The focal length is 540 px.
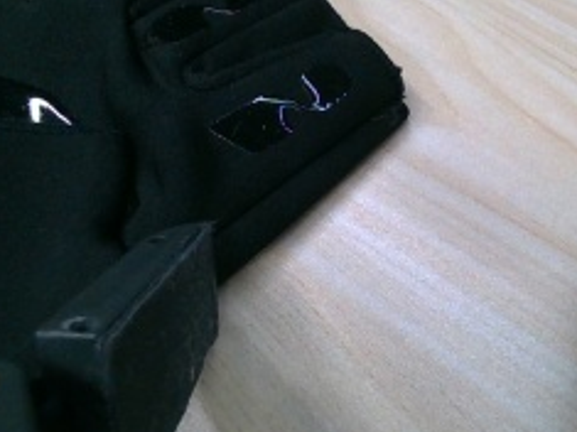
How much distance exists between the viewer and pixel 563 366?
0.307 feet

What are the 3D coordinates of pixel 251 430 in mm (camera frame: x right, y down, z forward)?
(-6, 39, 98)

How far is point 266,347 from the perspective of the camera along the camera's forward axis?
105mm

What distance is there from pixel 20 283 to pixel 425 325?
7.0 centimetres

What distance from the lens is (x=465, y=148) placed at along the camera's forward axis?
12.0 centimetres

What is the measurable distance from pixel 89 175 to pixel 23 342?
1.41 inches

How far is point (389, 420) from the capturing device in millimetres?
95

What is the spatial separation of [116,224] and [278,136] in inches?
1.45

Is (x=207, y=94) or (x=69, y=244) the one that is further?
(x=207, y=94)

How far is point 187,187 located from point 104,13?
0.048 meters

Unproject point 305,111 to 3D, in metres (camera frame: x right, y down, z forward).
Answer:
(0.004, -0.023, 0.116)

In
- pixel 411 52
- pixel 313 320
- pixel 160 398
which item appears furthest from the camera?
pixel 411 52

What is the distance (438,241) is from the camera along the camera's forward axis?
11.0 cm

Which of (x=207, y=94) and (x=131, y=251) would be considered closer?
(x=131, y=251)

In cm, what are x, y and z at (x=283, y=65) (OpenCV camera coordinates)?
(-0.1, -3.3, 11.8)

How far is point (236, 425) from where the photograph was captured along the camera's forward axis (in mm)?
99

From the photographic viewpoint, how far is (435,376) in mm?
97

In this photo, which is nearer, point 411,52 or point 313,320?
point 313,320

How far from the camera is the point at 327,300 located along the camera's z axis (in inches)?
4.23

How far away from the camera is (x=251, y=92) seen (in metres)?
0.116

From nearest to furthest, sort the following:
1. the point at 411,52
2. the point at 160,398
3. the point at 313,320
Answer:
the point at 160,398, the point at 313,320, the point at 411,52

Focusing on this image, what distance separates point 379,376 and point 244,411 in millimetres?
25
